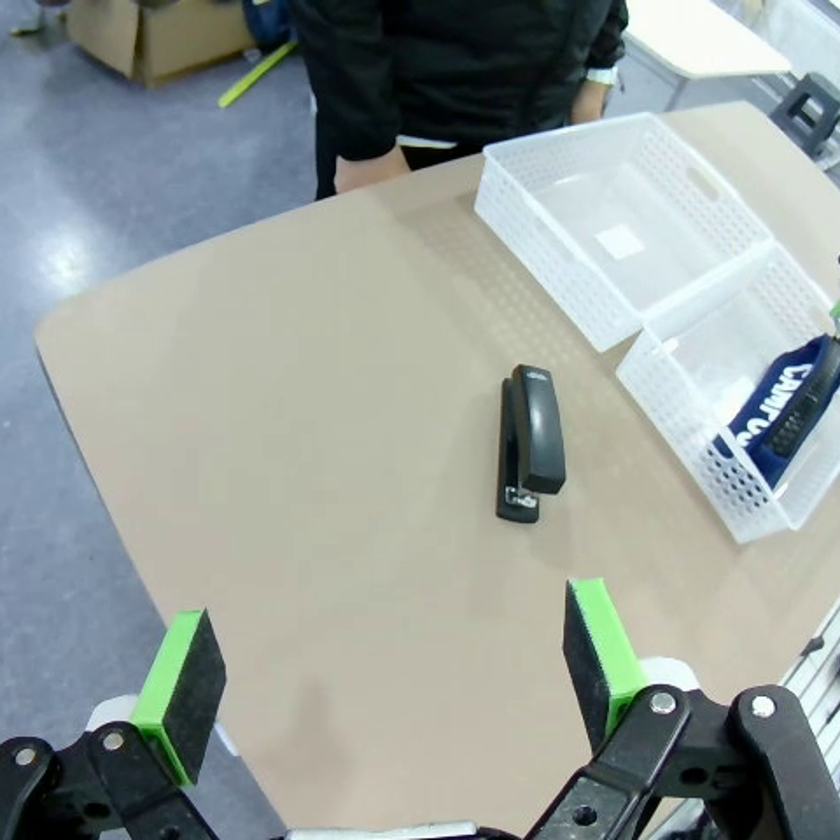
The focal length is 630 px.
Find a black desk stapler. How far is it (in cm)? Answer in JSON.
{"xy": [532, 445], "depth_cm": 42.4}
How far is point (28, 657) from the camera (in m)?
1.15
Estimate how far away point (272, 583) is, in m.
0.41
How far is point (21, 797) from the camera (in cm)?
8.0
